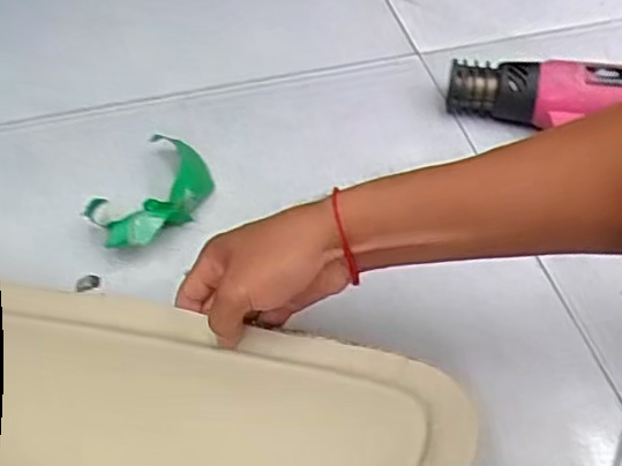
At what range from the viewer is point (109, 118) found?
0.688 metres

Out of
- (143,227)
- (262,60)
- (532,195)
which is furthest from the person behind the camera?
(262,60)

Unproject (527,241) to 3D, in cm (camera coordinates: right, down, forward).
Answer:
(12.8, 0.5, 39.4)

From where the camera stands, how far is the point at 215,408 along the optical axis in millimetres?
447

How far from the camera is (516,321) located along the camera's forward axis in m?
0.568

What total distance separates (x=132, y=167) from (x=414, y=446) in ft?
1.274

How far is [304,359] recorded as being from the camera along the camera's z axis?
456mm

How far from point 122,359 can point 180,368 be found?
43mm

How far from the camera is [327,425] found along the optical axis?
44.1cm

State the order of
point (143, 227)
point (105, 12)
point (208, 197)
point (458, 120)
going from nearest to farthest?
point (143, 227), point (208, 197), point (458, 120), point (105, 12)

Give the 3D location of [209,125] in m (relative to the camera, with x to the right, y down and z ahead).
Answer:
(-0.105, -0.112, 0.692)

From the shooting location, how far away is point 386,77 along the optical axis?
2.472 ft

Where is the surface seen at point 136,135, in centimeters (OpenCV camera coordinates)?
(-17.7, -9.9, 68.1)

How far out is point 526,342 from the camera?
1.843 feet

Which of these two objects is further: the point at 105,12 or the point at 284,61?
the point at 284,61

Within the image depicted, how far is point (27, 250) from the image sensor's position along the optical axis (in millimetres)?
623

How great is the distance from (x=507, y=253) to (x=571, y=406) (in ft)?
0.646

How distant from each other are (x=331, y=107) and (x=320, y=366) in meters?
0.352

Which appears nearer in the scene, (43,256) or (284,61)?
(43,256)

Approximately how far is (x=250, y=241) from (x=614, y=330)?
0.339 meters

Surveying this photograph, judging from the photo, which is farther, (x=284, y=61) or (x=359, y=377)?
(x=284, y=61)

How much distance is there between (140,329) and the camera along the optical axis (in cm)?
47.2

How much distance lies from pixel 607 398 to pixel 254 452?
289 mm
